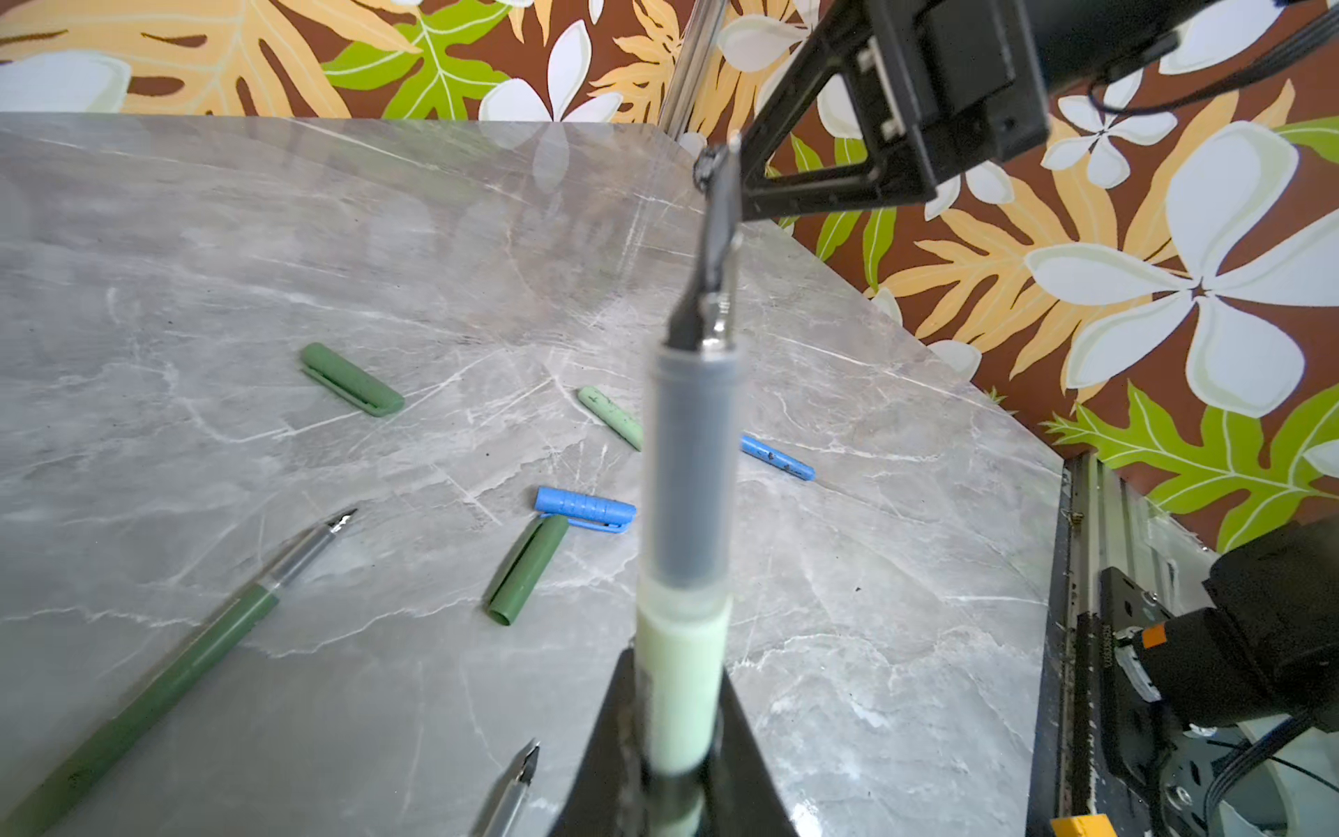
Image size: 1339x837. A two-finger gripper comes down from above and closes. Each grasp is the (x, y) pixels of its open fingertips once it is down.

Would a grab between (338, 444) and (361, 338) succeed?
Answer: No

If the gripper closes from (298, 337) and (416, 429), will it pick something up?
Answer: Yes

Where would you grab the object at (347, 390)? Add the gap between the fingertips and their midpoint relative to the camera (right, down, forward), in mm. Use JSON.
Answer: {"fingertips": [[296, 349], [405, 423]], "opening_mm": 75, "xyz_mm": [-180, -14, 267]}

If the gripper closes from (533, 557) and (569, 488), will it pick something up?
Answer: No

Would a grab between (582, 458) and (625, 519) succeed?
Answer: No

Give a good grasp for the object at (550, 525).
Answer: [[497, 490], [583, 589]]

